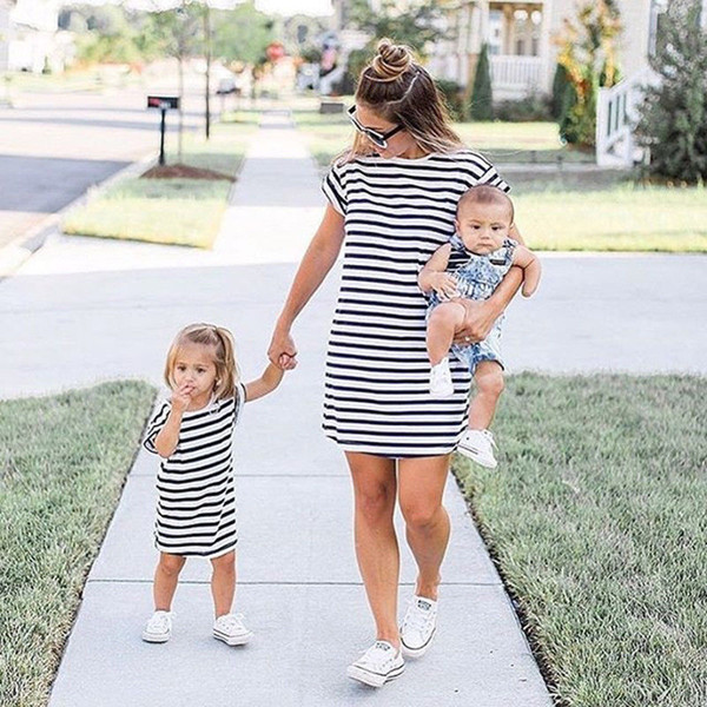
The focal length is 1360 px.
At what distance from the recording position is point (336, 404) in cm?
364

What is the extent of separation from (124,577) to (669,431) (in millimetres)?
2880

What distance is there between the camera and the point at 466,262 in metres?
3.59

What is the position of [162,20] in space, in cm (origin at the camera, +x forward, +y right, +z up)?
(2217, -313, 543)

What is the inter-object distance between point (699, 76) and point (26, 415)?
13531 millimetres

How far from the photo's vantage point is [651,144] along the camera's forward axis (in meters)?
18.6

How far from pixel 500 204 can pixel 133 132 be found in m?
32.3

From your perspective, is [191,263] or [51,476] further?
[191,263]

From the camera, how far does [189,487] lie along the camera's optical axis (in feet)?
12.8

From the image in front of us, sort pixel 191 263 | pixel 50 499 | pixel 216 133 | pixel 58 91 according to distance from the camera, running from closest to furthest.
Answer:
pixel 50 499 < pixel 191 263 < pixel 216 133 < pixel 58 91

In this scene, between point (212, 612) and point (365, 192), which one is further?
point (212, 612)

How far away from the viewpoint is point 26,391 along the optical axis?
713 cm

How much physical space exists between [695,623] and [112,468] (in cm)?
260

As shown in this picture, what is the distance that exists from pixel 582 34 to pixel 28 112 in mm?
21616

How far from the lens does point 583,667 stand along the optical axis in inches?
145

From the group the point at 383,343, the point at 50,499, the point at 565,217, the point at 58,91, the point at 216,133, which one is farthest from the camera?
the point at 58,91

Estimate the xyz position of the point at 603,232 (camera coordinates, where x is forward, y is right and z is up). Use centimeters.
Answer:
(1341, 247, 119)

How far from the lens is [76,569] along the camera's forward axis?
448 centimetres

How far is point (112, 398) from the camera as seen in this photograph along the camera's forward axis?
6758mm

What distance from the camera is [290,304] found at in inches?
155

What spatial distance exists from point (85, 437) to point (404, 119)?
3.02 metres

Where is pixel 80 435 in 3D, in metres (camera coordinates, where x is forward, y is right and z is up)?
(6.09, -1.22, -0.37)

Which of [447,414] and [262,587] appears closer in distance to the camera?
[447,414]
